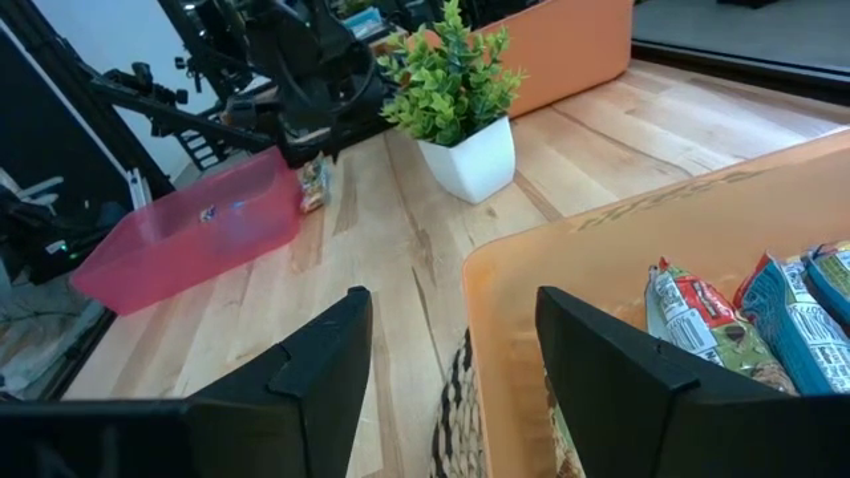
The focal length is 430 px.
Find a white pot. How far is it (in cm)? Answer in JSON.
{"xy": [473, 166], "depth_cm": 38.6}
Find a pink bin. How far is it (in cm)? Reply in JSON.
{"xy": [226, 219], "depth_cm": 47.1}
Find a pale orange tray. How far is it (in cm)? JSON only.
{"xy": [772, 203], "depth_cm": 21.3}
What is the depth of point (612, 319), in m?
0.085
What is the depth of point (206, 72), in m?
2.097
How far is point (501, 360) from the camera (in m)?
0.228
